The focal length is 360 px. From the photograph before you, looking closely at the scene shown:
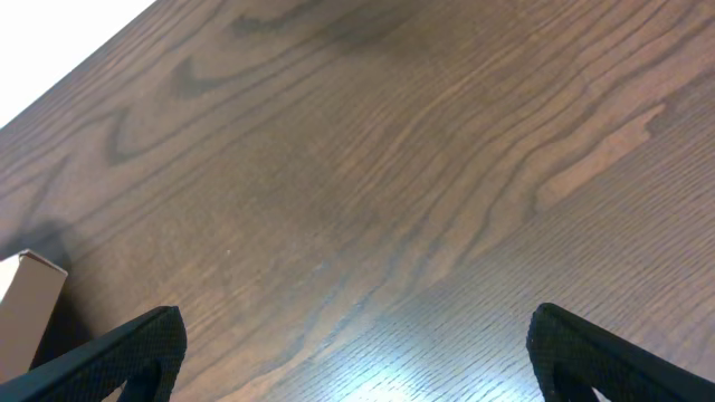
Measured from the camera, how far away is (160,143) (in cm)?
33.0

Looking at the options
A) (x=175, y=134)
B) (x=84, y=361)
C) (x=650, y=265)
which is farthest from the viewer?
(x=175, y=134)

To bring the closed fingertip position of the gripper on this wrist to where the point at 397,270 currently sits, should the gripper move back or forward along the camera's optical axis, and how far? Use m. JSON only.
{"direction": "forward", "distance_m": 0.205}

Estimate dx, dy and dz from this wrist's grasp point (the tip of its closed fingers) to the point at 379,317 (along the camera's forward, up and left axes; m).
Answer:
(0.207, -0.063, -0.021)

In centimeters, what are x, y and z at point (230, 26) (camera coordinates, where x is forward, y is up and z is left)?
(32.2, 15.5, 11.0)

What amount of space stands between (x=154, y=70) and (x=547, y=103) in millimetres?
344

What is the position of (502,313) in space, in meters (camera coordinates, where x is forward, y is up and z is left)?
(0.289, -0.091, -0.118)

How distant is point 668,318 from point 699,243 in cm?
6.1

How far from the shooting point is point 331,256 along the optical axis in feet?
1.009

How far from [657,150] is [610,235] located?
0.243 ft

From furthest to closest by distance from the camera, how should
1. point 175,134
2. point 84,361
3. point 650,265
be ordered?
point 175,134 > point 650,265 > point 84,361

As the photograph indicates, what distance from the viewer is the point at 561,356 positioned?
81mm

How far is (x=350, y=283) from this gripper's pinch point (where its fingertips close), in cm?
21.3

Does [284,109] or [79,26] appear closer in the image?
[284,109]

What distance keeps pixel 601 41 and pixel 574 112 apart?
5.9 centimetres

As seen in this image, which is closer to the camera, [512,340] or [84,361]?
[84,361]

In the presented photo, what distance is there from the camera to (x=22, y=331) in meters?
0.280

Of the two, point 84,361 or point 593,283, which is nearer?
point 84,361

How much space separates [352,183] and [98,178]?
0.788ft

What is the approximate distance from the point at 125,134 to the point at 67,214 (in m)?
0.096

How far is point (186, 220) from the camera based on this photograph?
12.81 inches

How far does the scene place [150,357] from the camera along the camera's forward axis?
0.081 metres

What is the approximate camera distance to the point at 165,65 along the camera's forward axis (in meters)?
0.330

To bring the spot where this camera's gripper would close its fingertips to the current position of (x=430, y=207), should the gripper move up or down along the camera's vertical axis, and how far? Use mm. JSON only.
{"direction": "up", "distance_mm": 29}

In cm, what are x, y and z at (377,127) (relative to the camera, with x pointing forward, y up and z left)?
(30.4, 6.0, -1.9)

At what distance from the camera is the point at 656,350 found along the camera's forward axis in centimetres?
27.4

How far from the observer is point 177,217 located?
1.071ft
